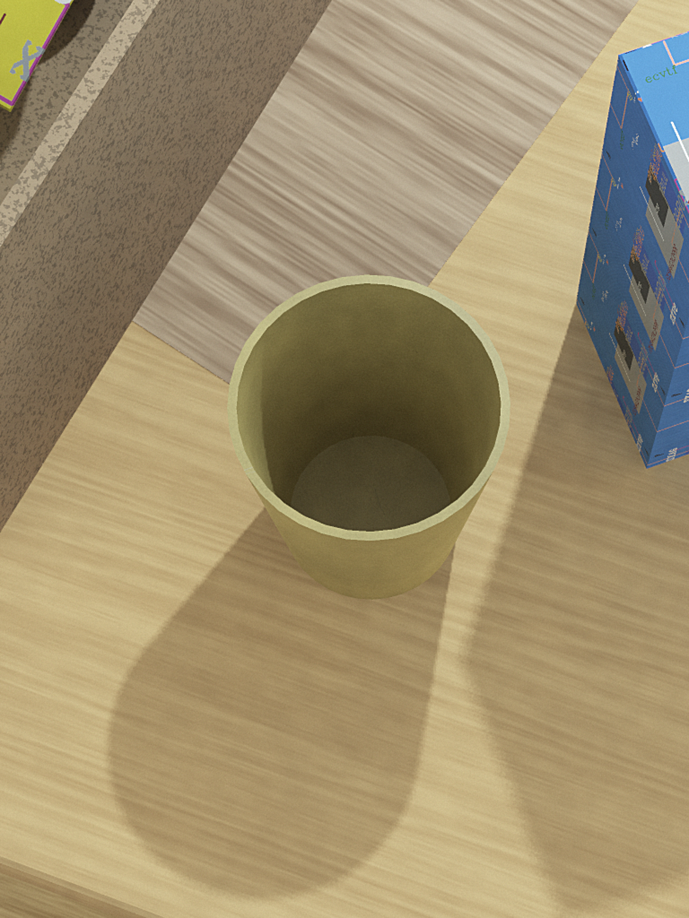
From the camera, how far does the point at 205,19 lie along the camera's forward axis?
919mm

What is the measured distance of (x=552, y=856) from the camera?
0.95 m

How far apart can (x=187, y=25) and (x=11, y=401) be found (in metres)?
0.14

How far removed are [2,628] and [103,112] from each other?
0.21m

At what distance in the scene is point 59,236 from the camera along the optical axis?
0.89 m

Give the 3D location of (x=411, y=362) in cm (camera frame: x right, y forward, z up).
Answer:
(2.3, 93.5, 3.3)

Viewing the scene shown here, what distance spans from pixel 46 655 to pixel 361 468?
13.2 centimetres

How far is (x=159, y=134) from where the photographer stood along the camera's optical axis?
0.93m

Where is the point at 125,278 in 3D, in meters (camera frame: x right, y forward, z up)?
(-0.078, 0.978, 0.065)

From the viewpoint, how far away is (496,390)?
88.4cm

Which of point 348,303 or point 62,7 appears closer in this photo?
point 348,303

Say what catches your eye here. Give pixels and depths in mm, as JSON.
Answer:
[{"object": "cup", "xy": [369, 428], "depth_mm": 987}]

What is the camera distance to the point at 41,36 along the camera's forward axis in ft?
3.17

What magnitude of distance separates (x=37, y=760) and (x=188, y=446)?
0.13 m

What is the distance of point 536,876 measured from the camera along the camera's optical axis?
94.3 cm

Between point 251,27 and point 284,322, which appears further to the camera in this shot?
point 251,27

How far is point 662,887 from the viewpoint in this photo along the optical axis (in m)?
0.94

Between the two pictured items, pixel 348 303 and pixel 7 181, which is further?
pixel 7 181
